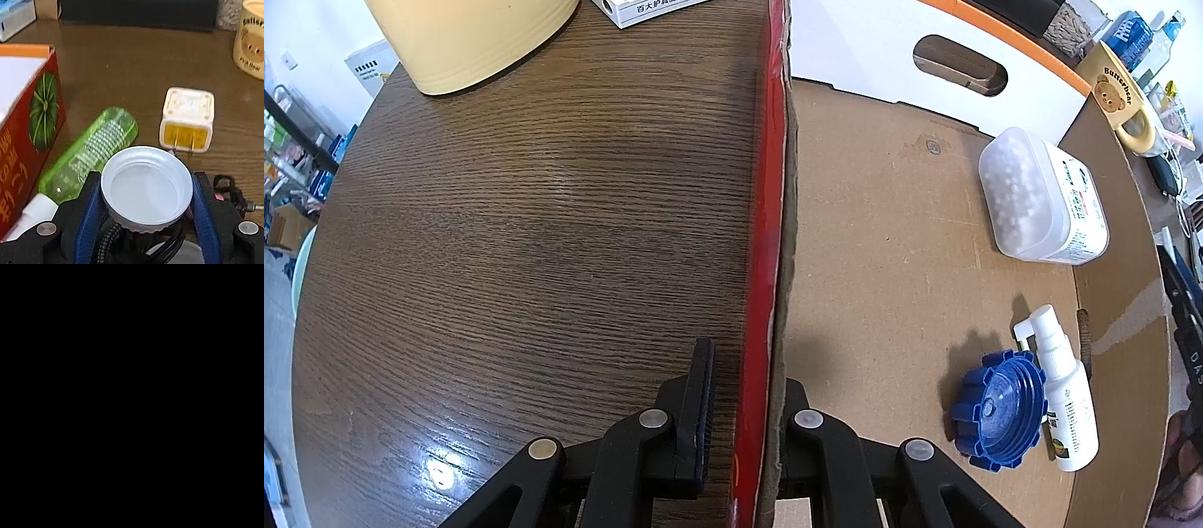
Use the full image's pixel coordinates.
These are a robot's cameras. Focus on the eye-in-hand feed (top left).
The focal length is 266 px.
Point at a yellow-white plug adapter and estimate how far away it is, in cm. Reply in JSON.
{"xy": [187, 119], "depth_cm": 19.3}
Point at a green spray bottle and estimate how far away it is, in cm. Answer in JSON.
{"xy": [90, 153], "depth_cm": 17.1}
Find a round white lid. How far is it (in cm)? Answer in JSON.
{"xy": [147, 188], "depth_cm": 10.8}
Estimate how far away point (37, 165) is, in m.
0.18
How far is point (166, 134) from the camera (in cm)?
20.2
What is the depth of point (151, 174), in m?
0.11
